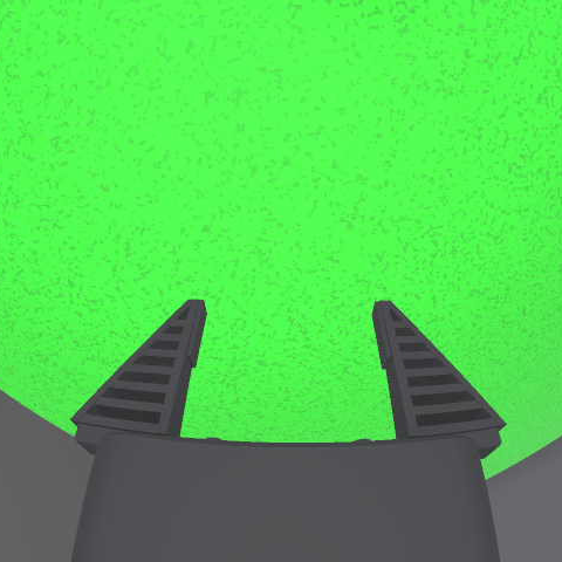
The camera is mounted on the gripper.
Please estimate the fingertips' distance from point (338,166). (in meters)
0.099m
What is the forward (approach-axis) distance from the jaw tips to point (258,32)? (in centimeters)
9.9cm
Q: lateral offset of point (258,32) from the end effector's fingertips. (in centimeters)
1.6cm left
